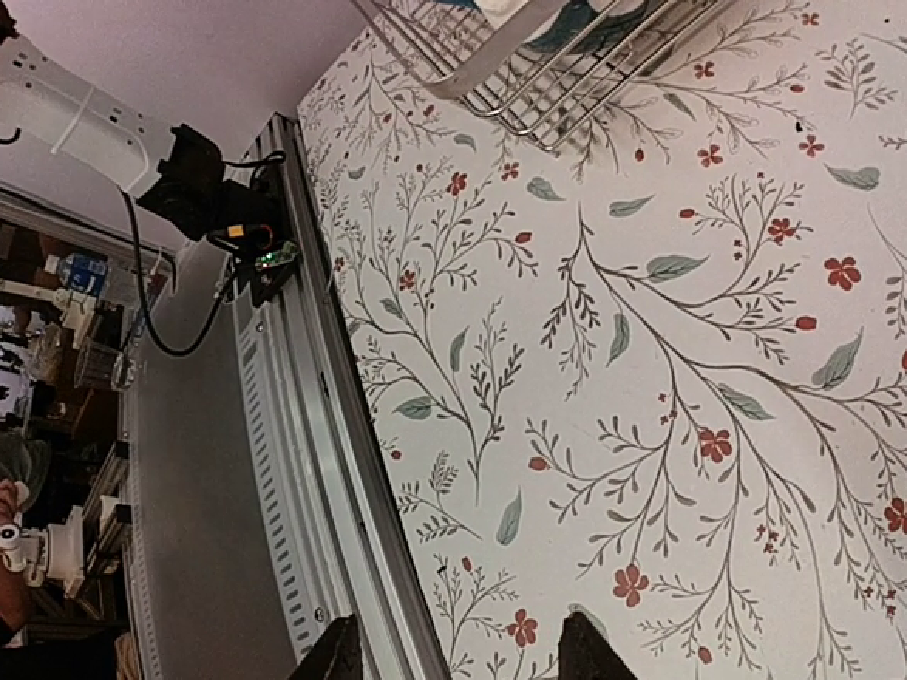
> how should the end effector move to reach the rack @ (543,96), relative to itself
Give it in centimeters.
6.3 to the right, 11.7 up and 30.5 forward
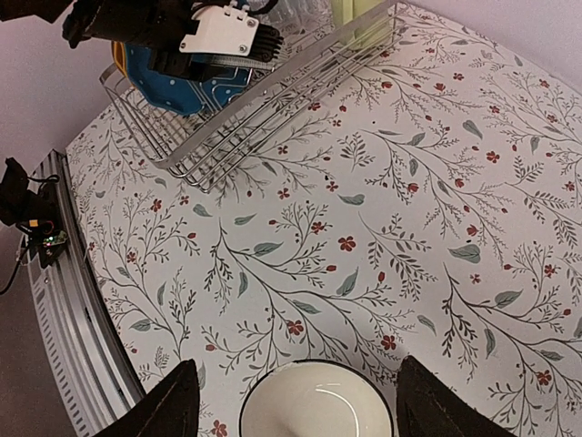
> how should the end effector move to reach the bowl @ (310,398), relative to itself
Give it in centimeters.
1.6 to the right, 16.6 down and 9.2 forward
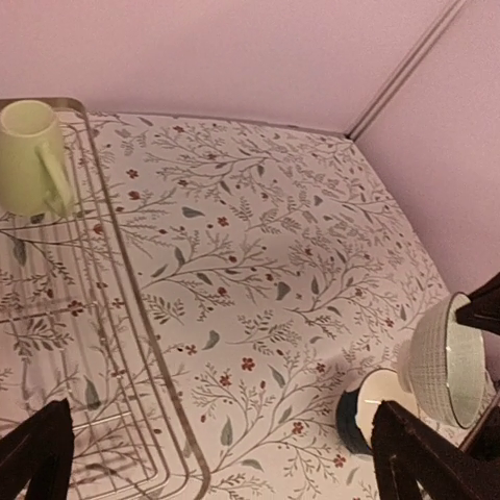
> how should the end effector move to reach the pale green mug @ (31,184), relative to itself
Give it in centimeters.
18.5 to the left, 0.8 up and 23.9 forward
